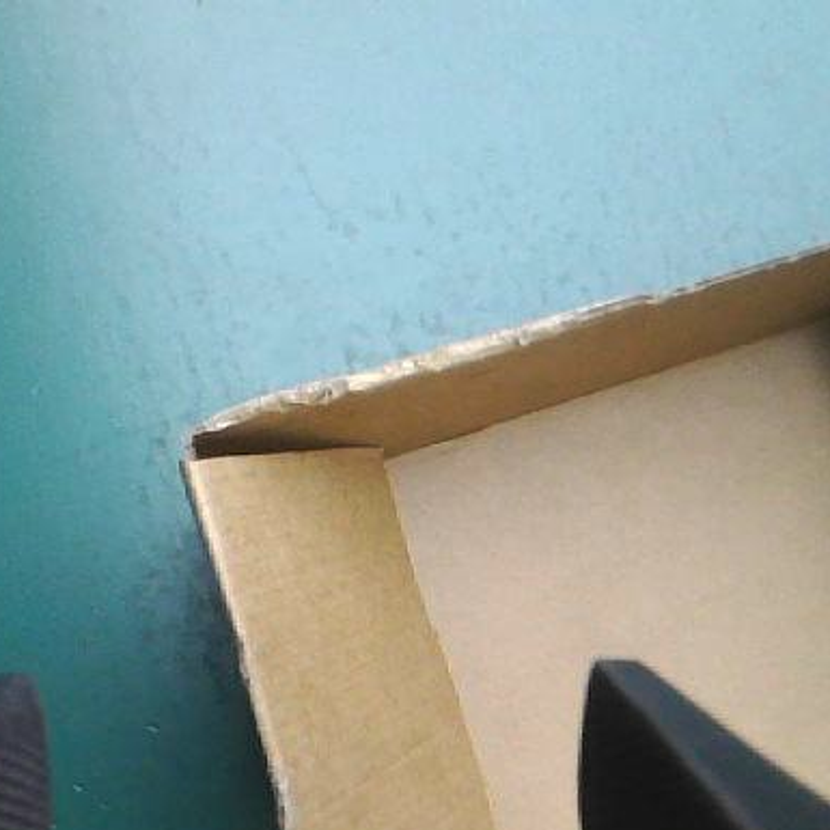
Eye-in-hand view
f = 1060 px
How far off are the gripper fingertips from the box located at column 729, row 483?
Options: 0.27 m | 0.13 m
0.27 m
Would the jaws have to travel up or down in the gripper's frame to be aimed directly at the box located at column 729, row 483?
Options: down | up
down
